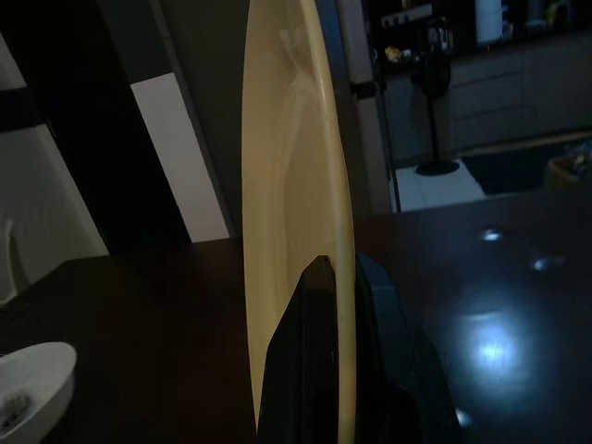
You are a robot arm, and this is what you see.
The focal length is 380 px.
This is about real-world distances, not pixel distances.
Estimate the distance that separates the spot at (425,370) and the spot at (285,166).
13.4 centimetres
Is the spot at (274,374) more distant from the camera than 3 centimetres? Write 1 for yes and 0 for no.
1
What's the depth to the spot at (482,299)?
39.7 centimetres
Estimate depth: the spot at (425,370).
6.5 centimetres
